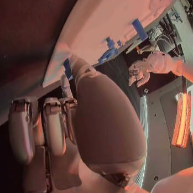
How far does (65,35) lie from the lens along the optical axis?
7.0 cm

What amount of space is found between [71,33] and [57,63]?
0.206 ft

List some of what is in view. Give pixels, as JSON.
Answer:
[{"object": "peg", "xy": [68, 69]}]

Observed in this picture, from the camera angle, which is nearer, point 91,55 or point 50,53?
point 50,53

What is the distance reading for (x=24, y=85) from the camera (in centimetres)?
9.2

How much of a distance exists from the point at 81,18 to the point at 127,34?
0.204m

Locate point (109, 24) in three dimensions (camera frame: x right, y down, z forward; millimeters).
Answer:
(20, -77, 81)

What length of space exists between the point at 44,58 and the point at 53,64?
0.024 metres

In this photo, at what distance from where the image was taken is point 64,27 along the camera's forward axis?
6.4 centimetres

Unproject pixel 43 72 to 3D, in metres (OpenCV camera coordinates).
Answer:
(-0.095, -0.035, 0.109)

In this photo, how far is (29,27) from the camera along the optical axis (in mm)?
34

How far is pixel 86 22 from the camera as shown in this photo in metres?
0.058

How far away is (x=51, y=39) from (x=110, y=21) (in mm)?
77

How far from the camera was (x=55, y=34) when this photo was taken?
0.064 m

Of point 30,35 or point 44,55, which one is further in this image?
point 44,55

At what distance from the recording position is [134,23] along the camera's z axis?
0.109m

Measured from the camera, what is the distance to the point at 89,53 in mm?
169

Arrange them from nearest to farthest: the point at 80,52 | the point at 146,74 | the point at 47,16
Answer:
the point at 47,16
the point at 80,52
the point at 146,74
